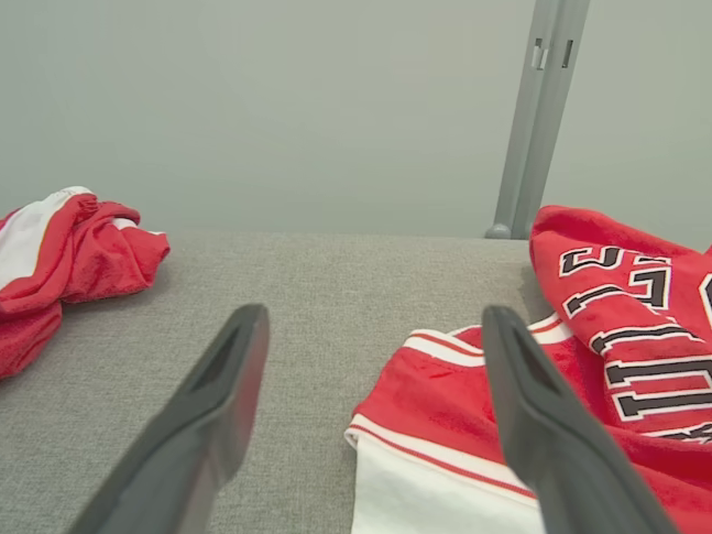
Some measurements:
Q: If you measured from the camera, would pixel 674,261 or pixel 420,227 be closer?
A: pixel 674,261
Q: If you measured from the camera, would pixel 561,407 or pixel 8,46 be closer?
A: pixel 561,407
Q: If you measured from the camera, would pixel 365,293 or pixel 530,353 be closer?
A: pixel 530,353
Q: How far does pixel 513,296 lie from the point of view of this shot in cm? Digits only.
A: 36
Q: Please give distance of pixel 561,407 from pixel 8,46. In cm, please. Digits only.
A: 71
